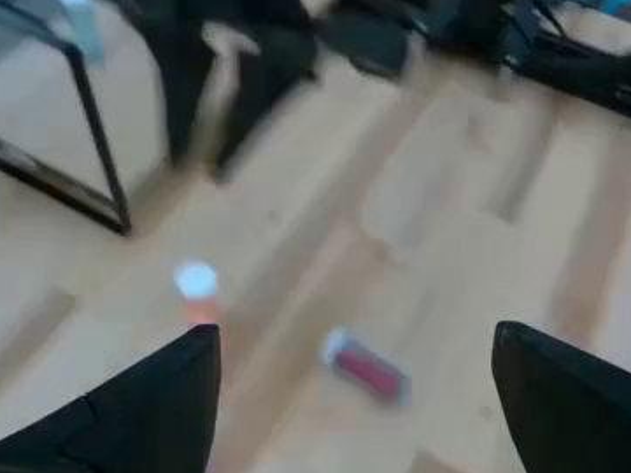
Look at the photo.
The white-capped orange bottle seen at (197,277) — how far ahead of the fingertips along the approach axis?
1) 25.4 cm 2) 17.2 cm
1

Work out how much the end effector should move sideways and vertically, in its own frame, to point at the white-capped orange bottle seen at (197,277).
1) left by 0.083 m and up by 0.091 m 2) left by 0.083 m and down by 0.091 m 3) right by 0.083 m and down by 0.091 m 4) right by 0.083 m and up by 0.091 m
2

